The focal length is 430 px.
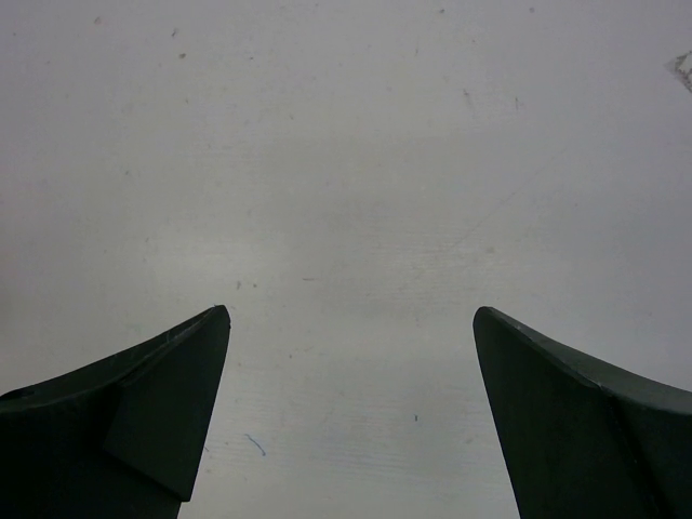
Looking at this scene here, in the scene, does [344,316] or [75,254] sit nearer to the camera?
[344,316]

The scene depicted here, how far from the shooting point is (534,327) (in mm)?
331

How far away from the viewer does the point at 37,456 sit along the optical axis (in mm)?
61

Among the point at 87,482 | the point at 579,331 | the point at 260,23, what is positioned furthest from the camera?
the point at 260,23

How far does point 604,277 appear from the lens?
32.7 cm

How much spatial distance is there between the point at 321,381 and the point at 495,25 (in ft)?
1.11

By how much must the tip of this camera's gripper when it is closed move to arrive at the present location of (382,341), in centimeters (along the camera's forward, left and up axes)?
(19.8, -2.4, -4.3)

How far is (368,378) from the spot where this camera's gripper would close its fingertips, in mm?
210

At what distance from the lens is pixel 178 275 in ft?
1.25

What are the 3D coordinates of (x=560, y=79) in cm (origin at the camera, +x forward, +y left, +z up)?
(35.1, -17.2, 15.6)

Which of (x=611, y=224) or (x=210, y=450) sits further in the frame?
(x=210, y=450)

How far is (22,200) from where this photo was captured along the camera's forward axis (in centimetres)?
41.8

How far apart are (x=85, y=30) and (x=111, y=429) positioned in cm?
50.2

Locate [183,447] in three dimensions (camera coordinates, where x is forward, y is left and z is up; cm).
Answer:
(11.1, 4.5, -4.8)

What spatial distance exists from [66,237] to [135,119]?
0.433 feet

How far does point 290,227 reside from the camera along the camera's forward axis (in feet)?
1.22

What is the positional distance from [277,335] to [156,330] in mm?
114

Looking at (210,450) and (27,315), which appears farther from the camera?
(27,315)

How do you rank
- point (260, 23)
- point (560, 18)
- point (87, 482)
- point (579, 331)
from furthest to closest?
point (260, 23) > point (560, 18) > point (579, 331) > point (87, 482)

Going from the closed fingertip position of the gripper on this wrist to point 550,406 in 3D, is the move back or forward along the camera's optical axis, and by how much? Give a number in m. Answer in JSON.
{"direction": "back", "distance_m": 0.056}

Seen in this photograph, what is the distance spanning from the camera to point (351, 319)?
1.161 ft

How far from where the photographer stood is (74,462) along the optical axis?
2.69 inches

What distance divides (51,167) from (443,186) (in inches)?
15.06

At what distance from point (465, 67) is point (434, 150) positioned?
0.260 ft

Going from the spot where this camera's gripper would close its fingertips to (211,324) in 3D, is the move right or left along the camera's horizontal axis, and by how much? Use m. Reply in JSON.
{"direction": "left", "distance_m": 0.042}

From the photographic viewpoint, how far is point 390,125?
0.37 meters

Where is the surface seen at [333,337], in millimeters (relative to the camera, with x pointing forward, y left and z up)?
(354, 18, -59)
